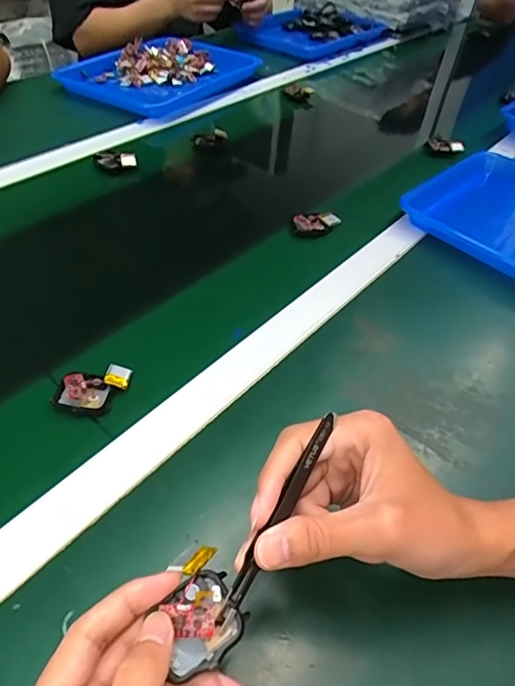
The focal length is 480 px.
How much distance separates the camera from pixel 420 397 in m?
0.418

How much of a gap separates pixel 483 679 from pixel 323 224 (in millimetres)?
457

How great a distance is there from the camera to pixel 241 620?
234 millimetres

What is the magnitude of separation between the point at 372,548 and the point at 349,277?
1.165ft

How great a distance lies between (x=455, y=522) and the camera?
0.827 feet

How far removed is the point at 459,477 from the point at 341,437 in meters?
0.166

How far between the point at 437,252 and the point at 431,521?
41.0cm

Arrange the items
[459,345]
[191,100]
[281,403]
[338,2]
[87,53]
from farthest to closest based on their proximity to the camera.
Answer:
[338,2]
[87,53]
[191,100]
[459,345]
[281,403]

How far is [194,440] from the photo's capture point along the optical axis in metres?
0.372

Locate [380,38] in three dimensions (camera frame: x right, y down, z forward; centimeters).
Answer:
(28.7, -71.1, 112.1)

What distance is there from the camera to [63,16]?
1.016 meters

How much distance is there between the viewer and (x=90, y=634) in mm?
217

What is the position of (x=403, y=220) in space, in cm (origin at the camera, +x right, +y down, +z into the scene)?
(18.1, -15.3, 59.9)

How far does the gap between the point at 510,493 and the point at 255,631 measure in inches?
8.57

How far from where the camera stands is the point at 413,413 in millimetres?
405

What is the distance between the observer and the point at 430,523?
240 millimetres

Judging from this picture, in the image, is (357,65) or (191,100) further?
(357,65)

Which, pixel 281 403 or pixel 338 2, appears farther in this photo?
pixel 338 2

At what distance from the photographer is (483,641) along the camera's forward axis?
289 millimetres

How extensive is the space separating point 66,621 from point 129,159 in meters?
0.552

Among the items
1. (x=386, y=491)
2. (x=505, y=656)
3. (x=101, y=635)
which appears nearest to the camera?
(x=101, y=635)

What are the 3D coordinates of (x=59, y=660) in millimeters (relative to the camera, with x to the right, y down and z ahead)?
(-86, 139, 210)
